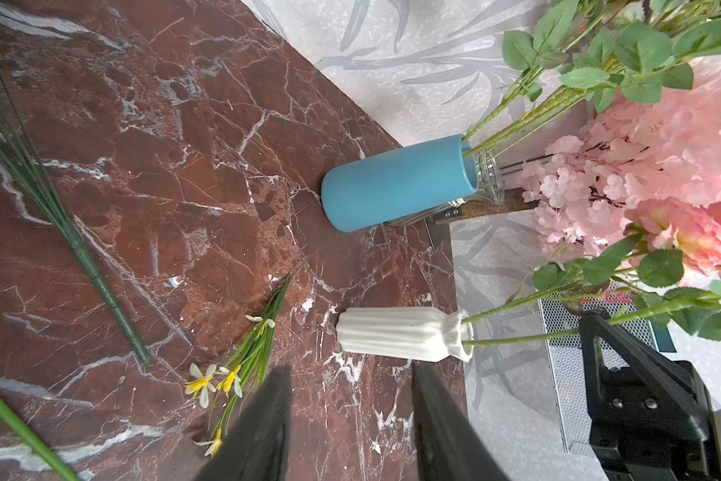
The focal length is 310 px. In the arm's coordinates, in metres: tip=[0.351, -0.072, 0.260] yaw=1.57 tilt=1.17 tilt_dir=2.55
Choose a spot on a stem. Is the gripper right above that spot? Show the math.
Stem: at (49, 455)
Going straight down, the gripper lands at: (92, 361)
Error right in the picture ≈ -0.010 m
Error up in the picture ≈ -0.053 m
Picture right, in the arm's axes = (cos(yaw), sin(yaw)) = (cos(1.57), sin(1.57)) = (0.001, 1.000)
Picture up, in the arm's axes = (-sin(yaw), cos(yaw)) = (-1.000, 0.001)
Move = error right * picture right + error up * picture up = -0.010 * (0.001, 1.000) + (-0.053) * (-1.000, 0.001) = (0.053, -0.010) m
Goal = tip + move = (0.351, -0.072) + (0.053, -0.010) = (0.404, -0.082) m
Length of the move = sqrt(0.053^2 + (-0.010)^2) = 0.054 m
Lined up (within 0.02 m)? 0.054 >= 0.02, so no
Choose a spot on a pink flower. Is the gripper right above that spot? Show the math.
Pink flower: at (680, 225)
Going straight down, the gripper lands at: (92, 361)
Error right in the picture ≈ 0.276 m
Error up in the picture ≈ 0.096 m
Picture right, in the arm's axes = (cos(yaw), sin(yaw)) = (cos(1.57), sin(1.57)) = (0.001, 1.000)
Picture up, in the arm's axes = (-sin(yaw), cos(yaw)) = (-1.000, 0.001)
Move = error right * picture right + error up * picture up = 0.276 * (0.001, 1.000) + 0.096 * (-1.000, 0.001) = (-0.096, 0.276) m
Goal = tip + move = (0.351, -0.072) + (-0.096, 0.276) = (0.255, 0.204) m
Length of the move = sqrt((-0.096)^2 + 0.276^2) = 0.292 m
Lined up (within 0.02 m)? 0.292 >= 0.02, so no
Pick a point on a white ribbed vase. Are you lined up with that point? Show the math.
White ribbed vase: at (408, 332)
Going straight down, the gripper lands at: (92, 361)
Error right in the picture ≈ 0.272 m
Error up in the picture ≈ 0.024 m
Picture right, in the arm's axes = (cos(yaw), sin(yaw)) = (cos(1.57), sin(1.57)) = (0.001, 1.000)
Picture up, in the arm's axes = (-sin(yaw), cos(yaw)) = (-1.000, 0.001)
Move = error right * picture right + error up * picture up = 0.272 * (0.001, 1.000) + 0.024 * (-1.000, 0.001) = (-0.024, 0.272) m
Goal = tip + move = (0.351, -0.072) + (-0.024, 0.272) = (0.327, 0.200) m
Length of the move = sqrt((-0.024)^2 + 0.272^2) = 0.273 m
Lined up (within 0.02 m)? 0.273 >= 0.02, so no
